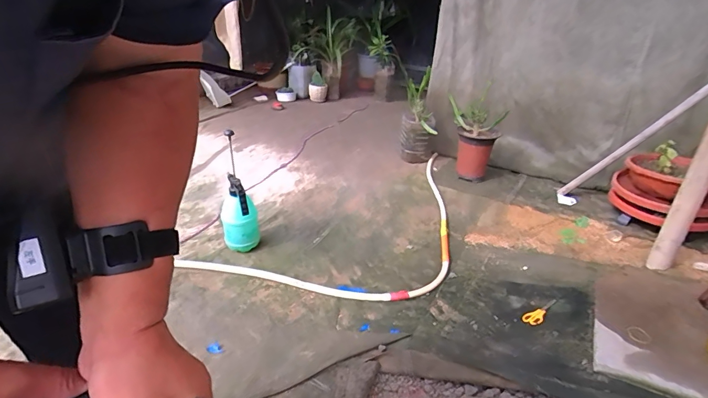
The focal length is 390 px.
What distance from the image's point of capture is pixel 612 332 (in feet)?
2.921

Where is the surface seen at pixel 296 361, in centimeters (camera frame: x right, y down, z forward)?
(-14.9, 42.3, 102.0)

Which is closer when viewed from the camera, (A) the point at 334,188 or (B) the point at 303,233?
(B) the point at 303,233

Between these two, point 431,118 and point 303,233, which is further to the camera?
point 431,118

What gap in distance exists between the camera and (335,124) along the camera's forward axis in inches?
98.69

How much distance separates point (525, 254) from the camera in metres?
1.248

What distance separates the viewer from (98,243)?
0.932 ft

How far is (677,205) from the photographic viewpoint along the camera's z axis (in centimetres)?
100.5

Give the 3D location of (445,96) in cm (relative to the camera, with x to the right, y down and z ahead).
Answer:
(45.0, -50.4, 193.0)

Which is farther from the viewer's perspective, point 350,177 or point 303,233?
point 350,177

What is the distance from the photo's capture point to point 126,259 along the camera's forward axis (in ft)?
0.946

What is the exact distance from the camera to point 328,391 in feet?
3.057

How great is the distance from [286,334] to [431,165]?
3.729 ft

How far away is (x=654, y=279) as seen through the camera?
1046mm

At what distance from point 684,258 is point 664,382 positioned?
0.555 meters

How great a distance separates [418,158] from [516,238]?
2.325ft

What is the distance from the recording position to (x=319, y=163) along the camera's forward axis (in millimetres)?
2018

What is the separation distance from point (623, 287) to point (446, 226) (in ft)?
1.930

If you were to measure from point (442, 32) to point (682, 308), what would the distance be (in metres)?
1.620

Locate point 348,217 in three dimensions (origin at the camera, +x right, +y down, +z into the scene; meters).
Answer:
(-0.023, 0.077, 1.634)

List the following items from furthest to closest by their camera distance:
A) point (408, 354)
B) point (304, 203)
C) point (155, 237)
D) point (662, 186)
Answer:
point (304, 203)
point (662, 186)
point (408, 354)
point (155, 237)

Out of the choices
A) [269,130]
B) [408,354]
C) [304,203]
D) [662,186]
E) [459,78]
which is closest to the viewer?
[408,354]

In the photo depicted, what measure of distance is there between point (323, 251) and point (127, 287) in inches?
46.32
